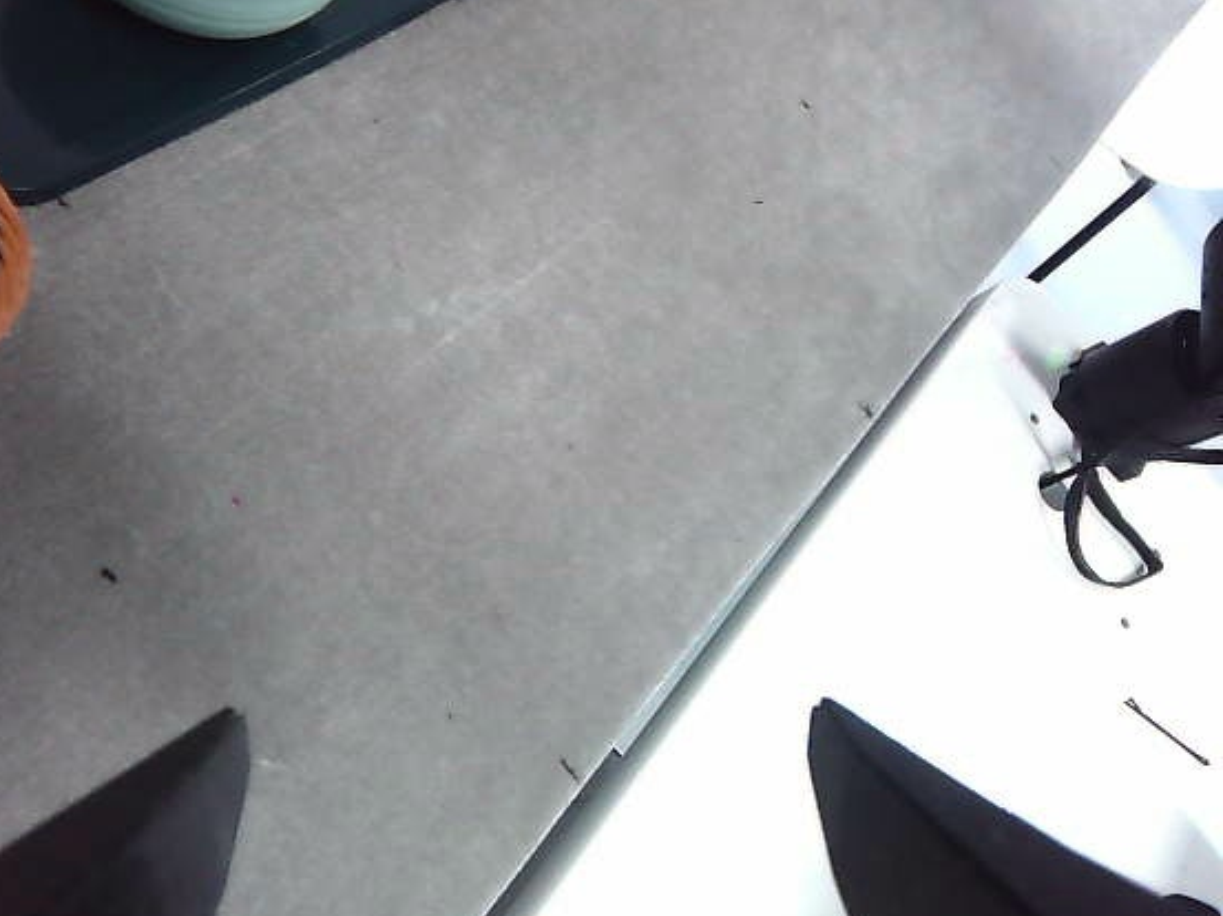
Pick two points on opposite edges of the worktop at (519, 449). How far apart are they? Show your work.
Actual size ≈ 25.5 cm
Endpoints: (163, 151), (714, 612)
Apparent size = √((714 − 163)² + (612 − 151)²) = 718 px
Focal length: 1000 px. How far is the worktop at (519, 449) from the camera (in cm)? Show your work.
Distance from the camera = focal length × actual size ÷ apparent size = 1000 × 25.5 ÷ 718 = 35.5 cm
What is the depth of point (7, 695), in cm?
27.5
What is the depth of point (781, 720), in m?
0.38
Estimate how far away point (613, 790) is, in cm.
34.4
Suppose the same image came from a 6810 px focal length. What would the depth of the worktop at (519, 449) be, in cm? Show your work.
Distance from the camera = focal length × actual size ÷ apparent size = 6810 × 25.5 ÷ 718 = 241.9 cm
